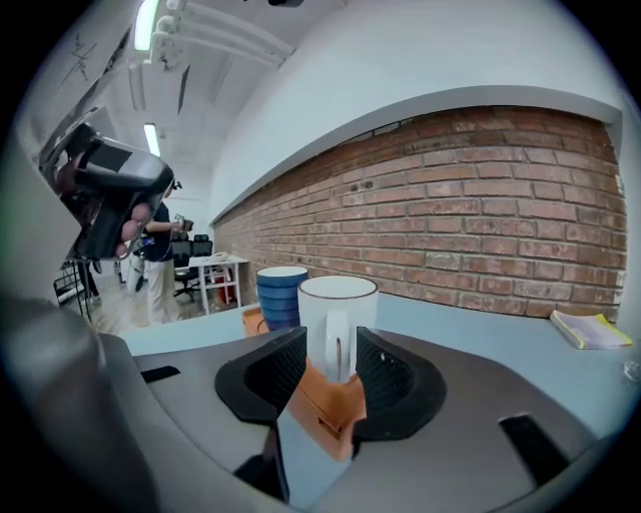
depth margin point (285, 189) over the white cup at (339, 300) (cm):
87.4
distance camera to the blue cup (cm):
18.2
